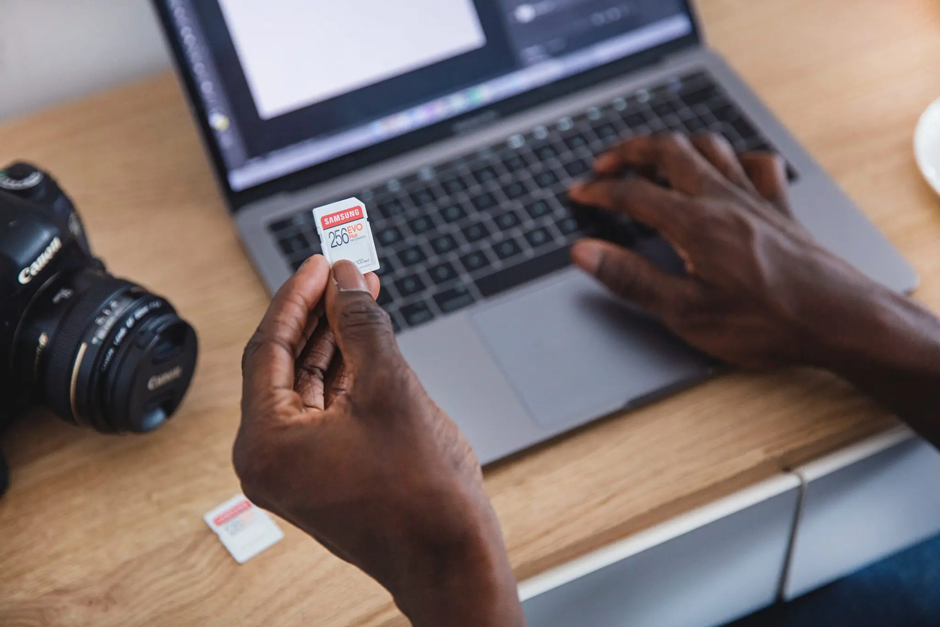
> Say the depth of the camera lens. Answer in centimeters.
Close to 70.4 cm.
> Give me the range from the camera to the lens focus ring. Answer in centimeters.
Its depth is about 70.4 cm.
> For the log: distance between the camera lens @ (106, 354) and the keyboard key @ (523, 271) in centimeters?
Just about 23.6 cm.
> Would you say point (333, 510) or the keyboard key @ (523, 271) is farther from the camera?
It's the keyboard key @ (523, 271).
